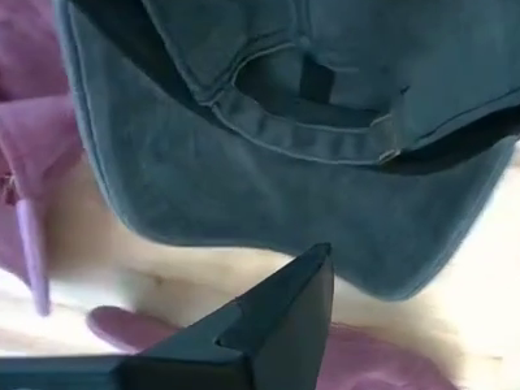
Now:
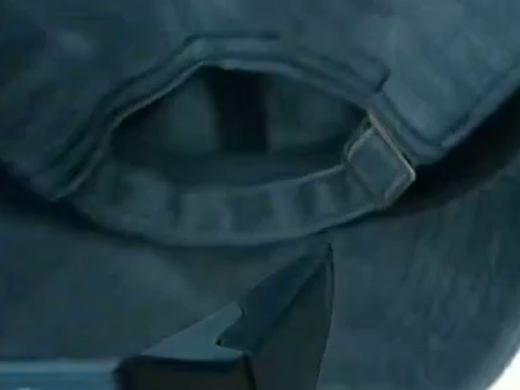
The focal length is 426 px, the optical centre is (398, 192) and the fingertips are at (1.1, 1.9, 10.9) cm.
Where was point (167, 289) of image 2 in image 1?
[246, 165]
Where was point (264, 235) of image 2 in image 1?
[306, 156]
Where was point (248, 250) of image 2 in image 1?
[297, 159]
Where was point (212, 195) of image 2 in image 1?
[283, 124]
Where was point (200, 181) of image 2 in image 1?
[279, 113]
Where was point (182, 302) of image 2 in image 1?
[251, 174]
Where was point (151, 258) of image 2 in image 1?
[242, 145]
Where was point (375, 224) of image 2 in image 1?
[371, 173]
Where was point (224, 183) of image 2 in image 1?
[292, 118]
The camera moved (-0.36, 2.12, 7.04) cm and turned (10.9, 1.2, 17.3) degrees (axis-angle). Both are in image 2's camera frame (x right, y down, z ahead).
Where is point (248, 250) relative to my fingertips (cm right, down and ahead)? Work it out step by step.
Match in image 1: (297, 159)
Lens distortion: small
Corrected for the turn = (297, 159) rotated by (-10.9, -1.2, -17.3) degrees = (294, 273)
Parallax in x = 294 − 248 = 46 px
Pixels from centre = 294 − 398 = -104 px
Depth = (focal length × move right − pixels from centre × move ahead) ÷ parallax = (426 × (-0.36) − (-104) × 7.04) ÷ 46 = (-153.36 − (-732.16)) ÷ 46 = 578.8 ÷ 46 = 12.6 cm
Right of the camera = (x − centre x) × depth ÷ focal length = (248 − 398) × 12.6 ÷ 426 = -4.4 cm
Down from the camera = (y − centre y) × depth ÷ focal length = (250 − 192) × 12.6 ÷ 426 = 1.7 cm
From the fingertips = (right, down, depth) − fingertips = (-4.4, 1.7, 12.6) − (1.1, 1.9, 10.9) = (-5.5, -0.2, 1.7) cm
Between the fingers? no
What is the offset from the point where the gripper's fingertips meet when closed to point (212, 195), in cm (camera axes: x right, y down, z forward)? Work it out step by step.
Match in image 1: (283, 124)
Lens distortion: small
Corrected for the turn = (283, 124) rotated by (-10.9, -1.2, -17.3) degrees = (271, 243)
Parallax in x = 271 − 212 = 59 px
Pixels from centre = 271 − 398 = -127 px
Depth = (focal length × move right − pixels from centre × move ahead) ÷ parallax = (426 × (-0.36) − (-127) × 7.04) ÷ 59 = (-153.36 − (-894.08)) ÷ 59 = 740.72 ÷ 59 = 12.6 cm
Right of the camera = (x − centre x) × depth ÷ focal length = (212 − 398) × 12.6 ÷ 426 = -5.5 cm
Down from the camera = (y − centre y) × depth ÷ focal length = (195 − 192) × 12.6 ÷ 426 = 0.1 cm
From the fingertips = (right, down, depth) − fingertips = (-5.5, 0.1, 12.6) − (1.1, 1.9, 10.9) = (-6.6, -1.8, 1.7) cm
Between the fingers? no
